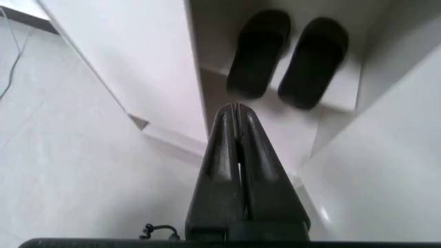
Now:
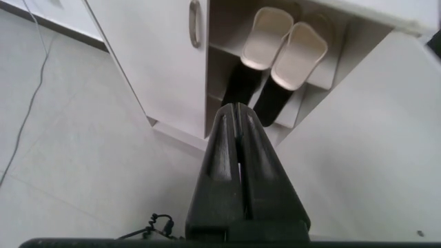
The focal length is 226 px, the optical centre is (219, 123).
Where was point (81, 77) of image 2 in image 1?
[57, 75]
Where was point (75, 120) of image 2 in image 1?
[46, 126]
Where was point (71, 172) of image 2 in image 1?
[35, 194]
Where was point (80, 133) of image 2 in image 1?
[51, 143]
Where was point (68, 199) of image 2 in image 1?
[28, 231]
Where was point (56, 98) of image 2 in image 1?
[25, 101]
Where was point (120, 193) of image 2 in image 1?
[97, 220]
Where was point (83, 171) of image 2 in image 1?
[50, 192]
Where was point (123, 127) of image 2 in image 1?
[104, 131]
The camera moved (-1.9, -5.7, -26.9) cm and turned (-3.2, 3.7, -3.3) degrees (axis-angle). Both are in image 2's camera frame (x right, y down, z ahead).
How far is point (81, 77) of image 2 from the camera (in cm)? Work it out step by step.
In image 1: (57, 75)
Lens distortion: small
With the camera's turn undone = (57, 75) rotated by (3.2, -3.7, 3.3) degrees = (35, 48)
Disparity in x = 35 - 81 = -46 px
Pixels from centre = 35 - 219 = -184 px
Depth = (focal length * move right - pixels from centre * move ahead) / disparity = (226 * (-1.9) - (-184) * (-26.9)) / (-46) = (-429.4 - 4949.6) / (-46) = -5379 / (-46) = 116.9 cm
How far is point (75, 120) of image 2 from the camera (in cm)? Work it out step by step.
In image 1: (46, 126)
Lens distortion: small
With the camera's turn undone = (46, 126) rotated by (3.2, -3.7, 3.3) degrees = (22, 102)
Disparity in x = 22 - 75 = -53 px
Pixels from centre = 22 - 219 = -197 px
Depth = (focal length * move right - pixels from centre * move ahead) / disparity = (226 * (-1.9) - (-197) * (-26.9)) / (-53) = (-429.4 - 5299.3) / (-53) = -5728.7 / (-53) = 108.1 cm
